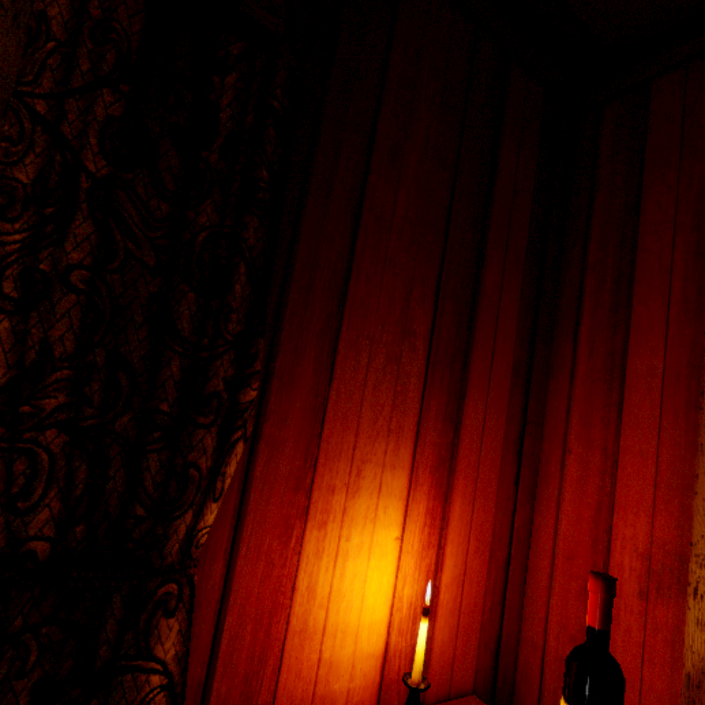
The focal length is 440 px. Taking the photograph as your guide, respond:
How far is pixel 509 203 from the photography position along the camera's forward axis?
56.9 inches

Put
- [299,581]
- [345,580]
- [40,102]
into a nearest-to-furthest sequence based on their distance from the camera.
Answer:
[40,102] < [299,581] < [345,580]

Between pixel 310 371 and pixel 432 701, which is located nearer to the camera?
pixel 310 371

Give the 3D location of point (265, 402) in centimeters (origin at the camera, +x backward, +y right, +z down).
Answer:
(-94, -19, 11)

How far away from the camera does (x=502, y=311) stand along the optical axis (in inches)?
55.2

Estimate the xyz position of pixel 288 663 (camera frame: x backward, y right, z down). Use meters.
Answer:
(-0.94, -0.14, 0.69)

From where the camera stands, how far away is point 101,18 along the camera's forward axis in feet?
2.12

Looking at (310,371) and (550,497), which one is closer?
(310,371)

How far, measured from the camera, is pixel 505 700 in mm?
1325

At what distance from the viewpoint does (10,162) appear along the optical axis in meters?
0.61

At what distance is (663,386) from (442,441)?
0.63m

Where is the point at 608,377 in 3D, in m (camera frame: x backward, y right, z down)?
(-1.36, 0.79, 0.08)

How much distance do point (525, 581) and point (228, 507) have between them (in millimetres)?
1063

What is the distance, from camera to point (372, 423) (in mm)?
1099

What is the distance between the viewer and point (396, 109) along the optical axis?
1.19 m

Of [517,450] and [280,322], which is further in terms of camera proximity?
[517,450]

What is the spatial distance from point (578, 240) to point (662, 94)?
0.49m

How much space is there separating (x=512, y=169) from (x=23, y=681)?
1678mm

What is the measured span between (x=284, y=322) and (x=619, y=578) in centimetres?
115

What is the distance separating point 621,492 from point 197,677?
1.18 meters

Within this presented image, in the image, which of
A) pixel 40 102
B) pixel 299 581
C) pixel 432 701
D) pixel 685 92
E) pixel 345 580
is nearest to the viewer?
pixel 40 102

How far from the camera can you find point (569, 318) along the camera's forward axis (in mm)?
1520

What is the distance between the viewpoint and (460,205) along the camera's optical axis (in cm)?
132
